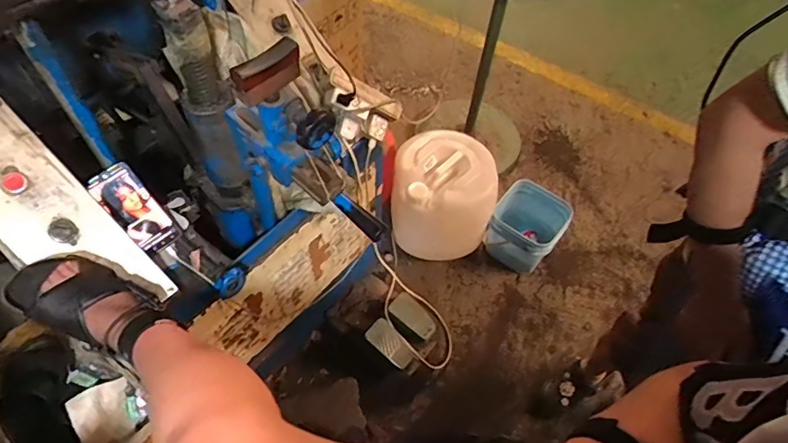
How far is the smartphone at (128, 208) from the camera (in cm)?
82.5
